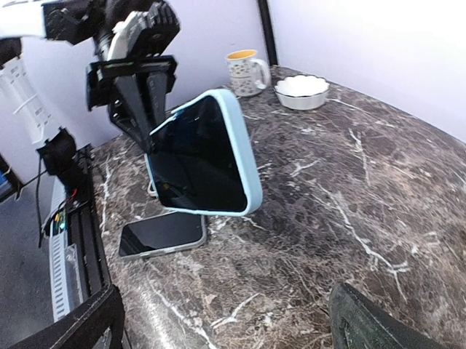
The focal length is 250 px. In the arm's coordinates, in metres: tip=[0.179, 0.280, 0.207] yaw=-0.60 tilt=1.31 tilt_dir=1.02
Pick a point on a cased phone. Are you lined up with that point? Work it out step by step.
Cased phone: at (204, 155)
Where the gripper would land if lowered straight down: below the picture
Offset right in the picture ≈ -0.012 m
Offset up in the picture ≈ 0.089 m
Picture right, in the arm's axes = (cos(yaw), sin(yaw)) = (cos(-0.60), sin(-0.60)) = (0.825, -0.565)
Picture up, in the arm's axes = (-sin(yaw), cos(yaw)) = (0.565, 0.825)
Move = offset right × picture right + offset up × picture up = -0.012 × (0.825, -0.565) + 0.089 × (0.565, 0.825) = (0.040, 0.080) m
New position = tip + move = (0.179, 0.280) + (0.040, 0.080) = (0.219, 0.360) m
Length of the move = √(0.040² + 0.080²) = 0.089 m
Lined up (within 0.02 m)? 0.089 ≥ 0.02, so no
